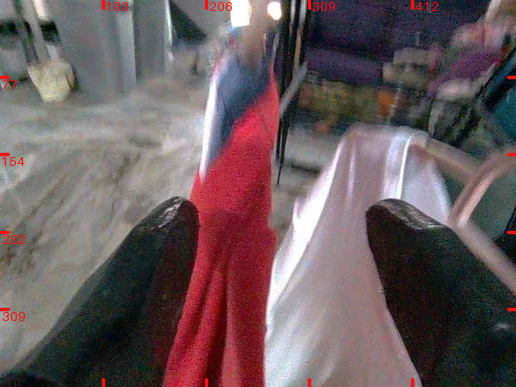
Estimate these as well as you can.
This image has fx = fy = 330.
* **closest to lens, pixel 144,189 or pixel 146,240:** pixel 146,240
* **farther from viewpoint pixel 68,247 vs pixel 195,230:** pixel 68,247
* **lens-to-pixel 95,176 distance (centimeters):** 121.7
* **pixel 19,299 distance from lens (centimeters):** 83.6
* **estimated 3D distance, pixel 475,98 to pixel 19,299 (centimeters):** 132.4
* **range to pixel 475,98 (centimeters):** 89.5
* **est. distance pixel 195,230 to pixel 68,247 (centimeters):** 103.4
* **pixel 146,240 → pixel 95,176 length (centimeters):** 129.2
